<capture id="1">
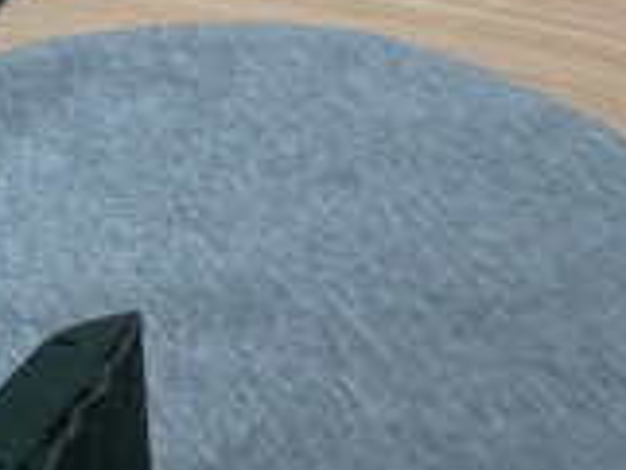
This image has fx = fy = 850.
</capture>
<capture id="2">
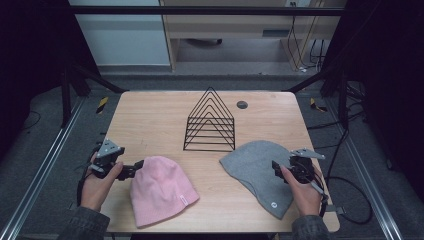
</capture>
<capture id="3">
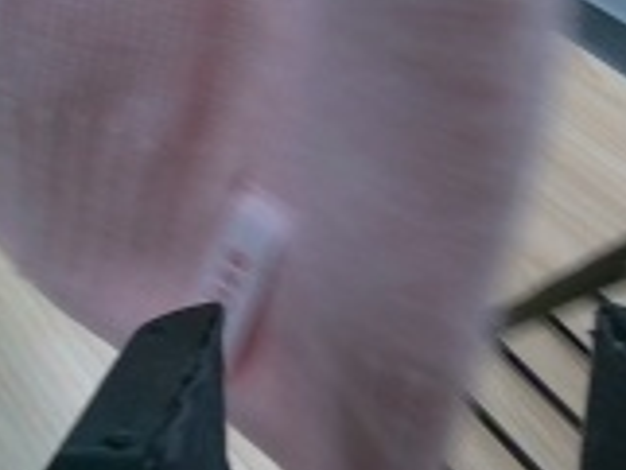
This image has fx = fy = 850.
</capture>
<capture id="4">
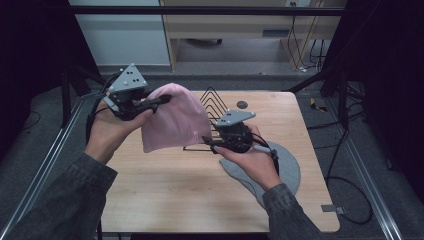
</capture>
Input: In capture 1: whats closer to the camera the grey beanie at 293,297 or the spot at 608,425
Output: spot at 608,425
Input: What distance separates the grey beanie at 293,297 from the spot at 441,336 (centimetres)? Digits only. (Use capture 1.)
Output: 3.0
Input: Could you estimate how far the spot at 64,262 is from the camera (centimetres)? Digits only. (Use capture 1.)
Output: 17.9
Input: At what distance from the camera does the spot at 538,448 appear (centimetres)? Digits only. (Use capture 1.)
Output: 14.4
